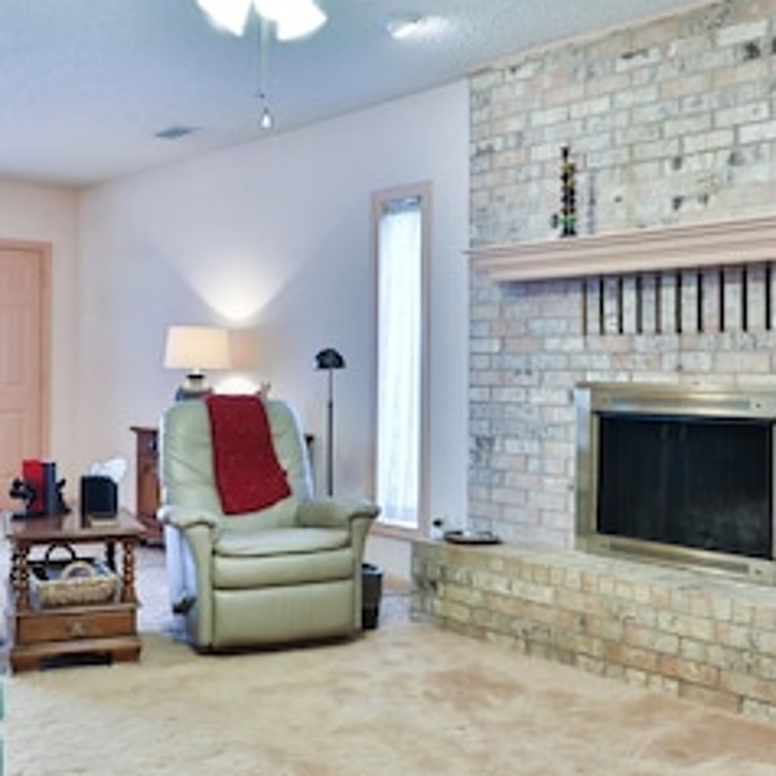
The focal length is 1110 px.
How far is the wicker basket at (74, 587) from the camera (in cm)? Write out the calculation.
Opposite edges: (30, 586), (119, 581)
True span ≈ 35.1 cm
Apparent span = √((119 - 30)² + (586 - 581)²) = 89 px
Depth = focal length × true span / apparent span = 1110 × 35.1 / 89 = 437.8 cm
